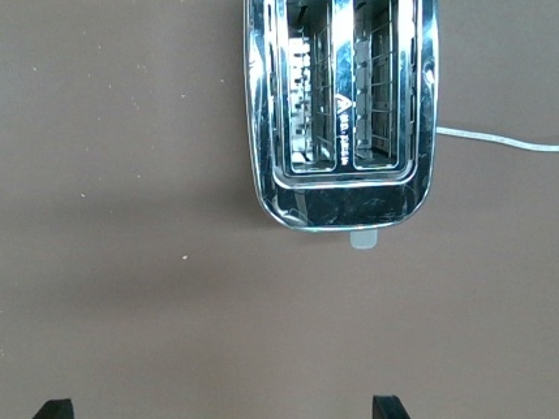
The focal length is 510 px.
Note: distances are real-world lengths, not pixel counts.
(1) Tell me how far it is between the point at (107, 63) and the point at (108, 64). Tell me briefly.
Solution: Roughly 0.2 cm in a straight line.
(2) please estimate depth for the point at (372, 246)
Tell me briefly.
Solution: About 62.7 cm from the camera.
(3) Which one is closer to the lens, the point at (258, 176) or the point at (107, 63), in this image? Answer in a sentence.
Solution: The point at (258, 176) is closer to the camera.
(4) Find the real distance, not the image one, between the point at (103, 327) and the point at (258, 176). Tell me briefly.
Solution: Approximately 35.2 cm.
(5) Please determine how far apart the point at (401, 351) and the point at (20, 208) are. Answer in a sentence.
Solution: I'd say 52.1 cm.
